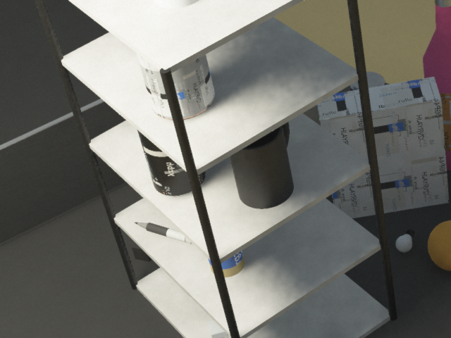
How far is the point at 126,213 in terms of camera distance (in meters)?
1.631

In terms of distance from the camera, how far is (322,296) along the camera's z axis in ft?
5.358

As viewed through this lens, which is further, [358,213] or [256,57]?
[358,213]

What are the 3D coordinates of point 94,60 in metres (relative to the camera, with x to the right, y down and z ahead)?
(-0.160, -0.133, 1.438)

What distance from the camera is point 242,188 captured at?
137.7 cm

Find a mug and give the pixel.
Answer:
[264,170]

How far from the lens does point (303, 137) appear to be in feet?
4.825

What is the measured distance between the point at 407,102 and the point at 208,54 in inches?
13.79

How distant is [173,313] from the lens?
166.0cm

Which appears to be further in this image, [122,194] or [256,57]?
[122,194]

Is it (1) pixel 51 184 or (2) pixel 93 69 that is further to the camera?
(1) pixel 51 184

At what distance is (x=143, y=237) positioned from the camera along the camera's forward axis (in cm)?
158.8

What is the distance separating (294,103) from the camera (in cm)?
130.3

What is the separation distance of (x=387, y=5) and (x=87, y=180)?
5.416ft

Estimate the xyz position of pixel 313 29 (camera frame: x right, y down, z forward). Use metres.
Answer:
(0.245, -0.385, 3.246)

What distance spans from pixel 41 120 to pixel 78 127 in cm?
57.3

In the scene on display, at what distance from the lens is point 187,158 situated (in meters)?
1.225

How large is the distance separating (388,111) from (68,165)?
501mm

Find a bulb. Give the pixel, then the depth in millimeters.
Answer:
(405, 241), 1664 millimeters
